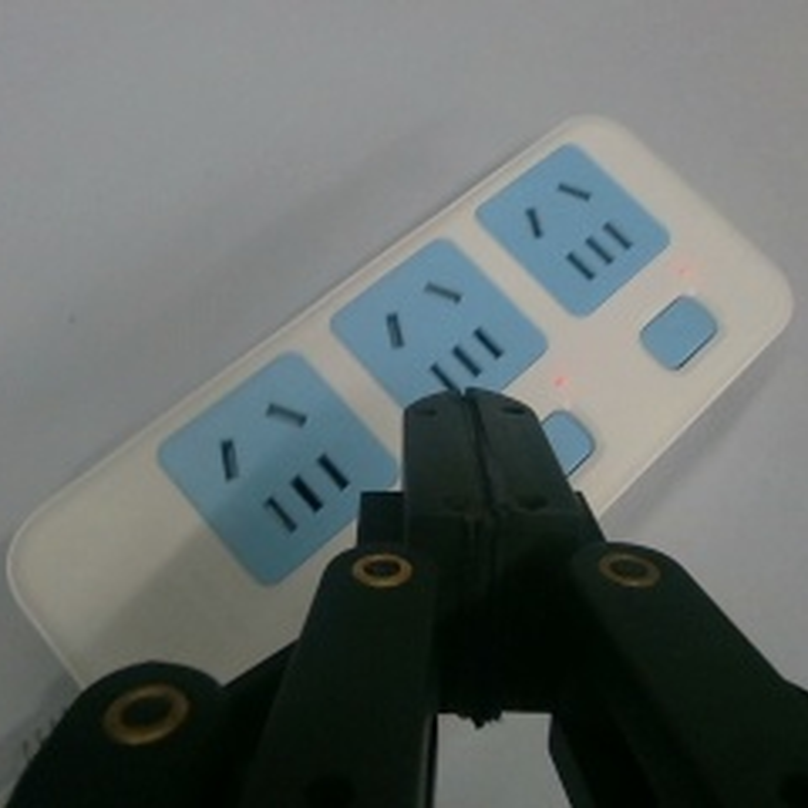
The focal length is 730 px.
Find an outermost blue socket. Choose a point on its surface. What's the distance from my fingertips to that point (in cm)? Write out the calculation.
Where the fingertips would meet: at (459, 452), depth ≈ 11.4 cm
Outermost blue socket: at (274, 459), depth ≈ 13.9 cm
Ahead = object depth − fingertip depth = 13.9 − 11.4 = 2.5 cm
Right of the fingertips ≈ -3.3 cm
Down from the fingertips ≈ 0.3 cm
Distance = √(ahead² + right² + down²) = √(2.5² + (-3.3)² + 0.3²) = 4.2 cm
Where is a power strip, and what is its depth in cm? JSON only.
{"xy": [577, 294], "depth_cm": 15.9}
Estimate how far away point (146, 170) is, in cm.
19.0
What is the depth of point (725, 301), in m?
0.165
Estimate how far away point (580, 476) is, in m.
0.147
